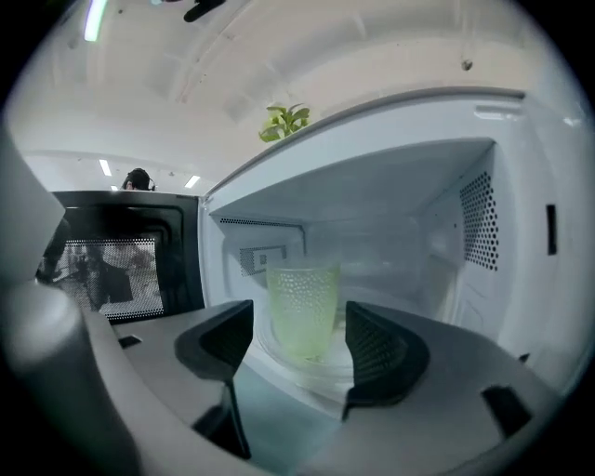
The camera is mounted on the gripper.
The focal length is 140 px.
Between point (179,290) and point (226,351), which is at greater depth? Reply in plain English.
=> In this photo, of point (179,290) and point (226,351), the more distant one is point (179,290).
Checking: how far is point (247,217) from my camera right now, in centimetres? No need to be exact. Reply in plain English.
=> From the lens, point (247,217) is about 25 centimeters away.
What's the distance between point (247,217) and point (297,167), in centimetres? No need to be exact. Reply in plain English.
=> The segment joining point (247,217) and point (297,167) has a length of 18 centimeters.
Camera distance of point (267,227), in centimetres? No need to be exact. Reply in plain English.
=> Relative to the camera, point (267,227) sits at a depth of 29 centimeters.
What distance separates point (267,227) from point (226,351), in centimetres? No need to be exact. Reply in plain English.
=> Between point (267,227) and point (226,351), the distance is 25 centimeters.
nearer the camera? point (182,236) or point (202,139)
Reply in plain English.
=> Between point (182,236) and point (202,139), the one closer to the camera is point (182,236).
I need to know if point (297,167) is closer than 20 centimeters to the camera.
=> yes
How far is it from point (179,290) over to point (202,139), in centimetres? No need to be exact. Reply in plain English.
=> Point (202,139) lies at a distance from point (179,290) of about 315 centimeters.
